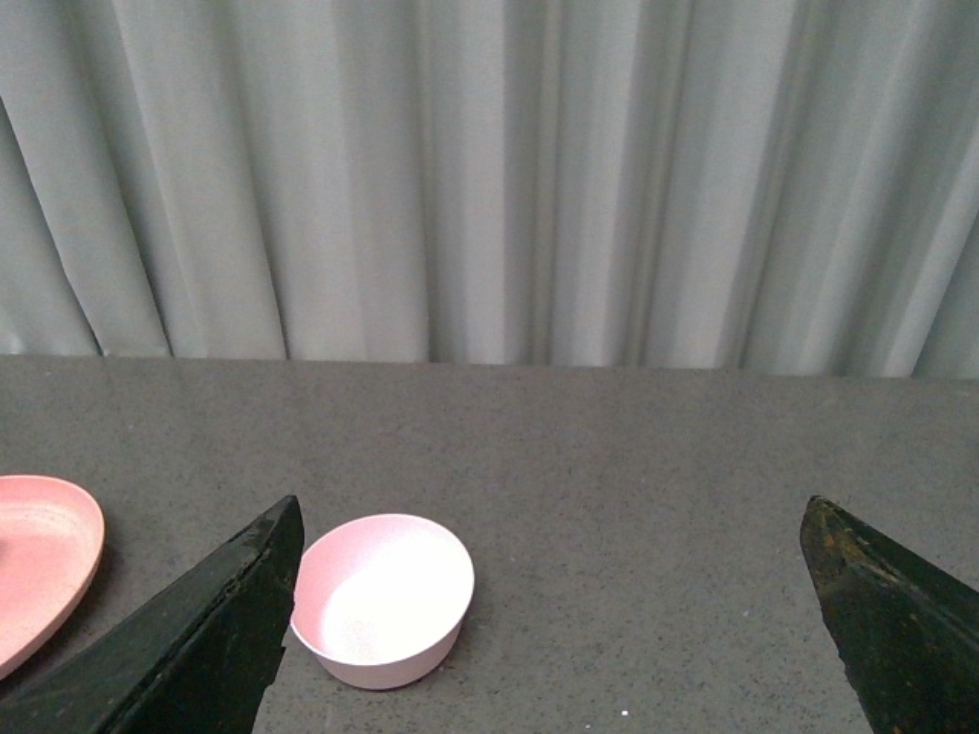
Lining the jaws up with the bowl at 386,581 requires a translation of 9 cm to the left and 29 cm down.
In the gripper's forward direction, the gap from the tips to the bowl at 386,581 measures 23 cm.
